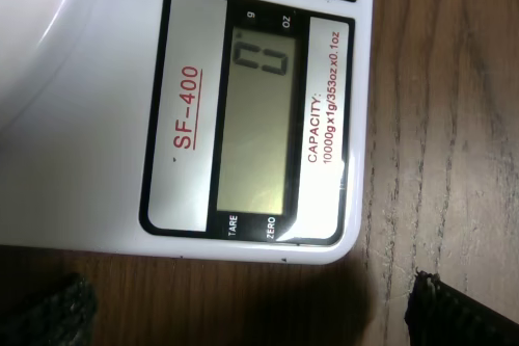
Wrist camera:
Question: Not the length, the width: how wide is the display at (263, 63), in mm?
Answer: That'd be about 19 mm.

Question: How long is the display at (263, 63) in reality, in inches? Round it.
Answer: It's 2 in long.

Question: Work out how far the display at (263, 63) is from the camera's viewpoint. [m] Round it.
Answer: It's 0.10 m away.

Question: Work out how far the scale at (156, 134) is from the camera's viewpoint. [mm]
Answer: Looks like 90 mm.

